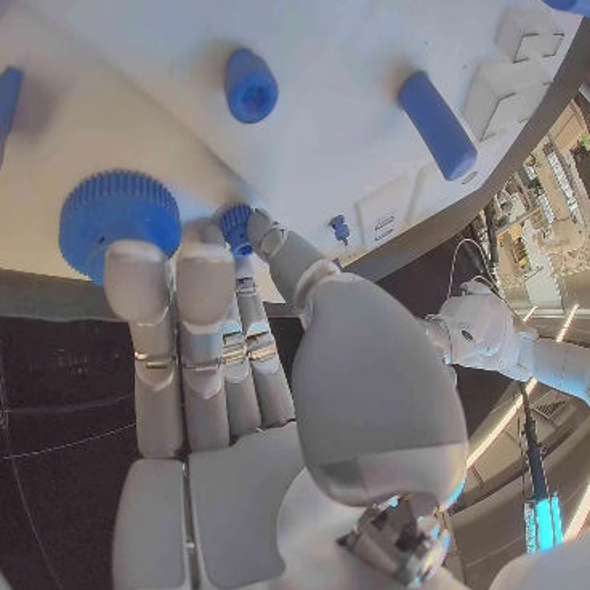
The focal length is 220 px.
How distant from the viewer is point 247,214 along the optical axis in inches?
4.92

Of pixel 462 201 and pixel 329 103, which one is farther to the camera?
pixel 462 201

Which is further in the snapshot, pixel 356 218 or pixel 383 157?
pixel 356 218

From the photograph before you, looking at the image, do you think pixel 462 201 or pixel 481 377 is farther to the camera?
pixel 481 377

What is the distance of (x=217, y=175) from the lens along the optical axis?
9.6 cm

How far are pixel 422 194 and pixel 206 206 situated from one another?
8.05 inches

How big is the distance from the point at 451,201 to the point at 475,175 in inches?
2.31

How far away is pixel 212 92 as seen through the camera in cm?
5.1

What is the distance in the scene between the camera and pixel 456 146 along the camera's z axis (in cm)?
6.1

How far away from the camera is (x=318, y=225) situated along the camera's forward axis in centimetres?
18.2

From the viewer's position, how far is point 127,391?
22.10 inches

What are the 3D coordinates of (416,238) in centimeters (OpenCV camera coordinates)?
(24.0, -9.1, 38.4)

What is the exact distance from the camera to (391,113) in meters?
0.083

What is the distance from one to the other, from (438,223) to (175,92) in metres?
0.445

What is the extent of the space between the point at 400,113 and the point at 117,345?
0.842 metres

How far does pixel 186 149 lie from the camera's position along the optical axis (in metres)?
0.076

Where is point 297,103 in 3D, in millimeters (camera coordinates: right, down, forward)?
(1, -55, 66)
